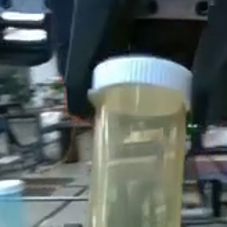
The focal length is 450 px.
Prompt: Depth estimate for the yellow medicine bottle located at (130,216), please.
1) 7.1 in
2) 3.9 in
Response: 2) 3.9 in

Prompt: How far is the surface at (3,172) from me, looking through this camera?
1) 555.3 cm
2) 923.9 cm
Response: 1) 555.3 cm

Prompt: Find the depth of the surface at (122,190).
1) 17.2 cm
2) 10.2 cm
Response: 2) 10.2 cm

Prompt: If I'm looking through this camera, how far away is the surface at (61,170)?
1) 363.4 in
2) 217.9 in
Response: 2) 217.9 in

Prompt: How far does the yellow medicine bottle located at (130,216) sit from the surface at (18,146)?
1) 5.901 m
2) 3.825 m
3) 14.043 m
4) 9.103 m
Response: 1) 5.901 m

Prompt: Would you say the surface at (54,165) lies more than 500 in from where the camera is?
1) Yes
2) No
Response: 2) No

